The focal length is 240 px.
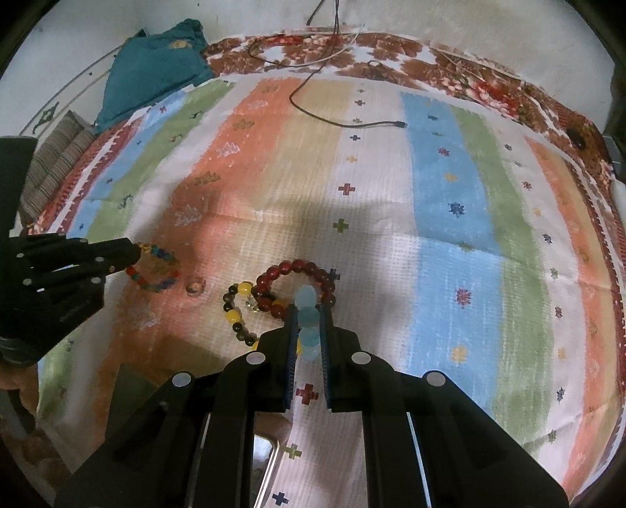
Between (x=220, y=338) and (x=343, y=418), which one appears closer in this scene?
(x=343, y=418)

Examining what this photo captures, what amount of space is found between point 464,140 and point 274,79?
432 mm

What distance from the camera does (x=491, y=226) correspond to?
0.25 metres

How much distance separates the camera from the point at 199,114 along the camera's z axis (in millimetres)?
396

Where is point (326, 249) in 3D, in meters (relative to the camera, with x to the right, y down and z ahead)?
(0.015, -0.007, 0.246)

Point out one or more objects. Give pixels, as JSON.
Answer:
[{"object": "pale blue bead bracelet", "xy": [307, 313]}]

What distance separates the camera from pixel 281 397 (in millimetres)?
64

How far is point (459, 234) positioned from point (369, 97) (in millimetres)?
330

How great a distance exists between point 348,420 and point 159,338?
0.659 feet

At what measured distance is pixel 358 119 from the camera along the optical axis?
0.35m

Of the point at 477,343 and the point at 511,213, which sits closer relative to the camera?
the point at 477,343

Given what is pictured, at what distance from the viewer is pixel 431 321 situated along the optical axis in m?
0.20

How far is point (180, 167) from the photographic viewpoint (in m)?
0.32

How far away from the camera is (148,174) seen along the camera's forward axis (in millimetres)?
318

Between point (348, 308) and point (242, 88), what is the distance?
1.685ft

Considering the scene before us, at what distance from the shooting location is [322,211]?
26.7 cm

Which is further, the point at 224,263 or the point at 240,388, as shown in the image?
the point at 224,263

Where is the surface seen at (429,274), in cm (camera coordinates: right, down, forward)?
(11.8, 1.8, 22.2)
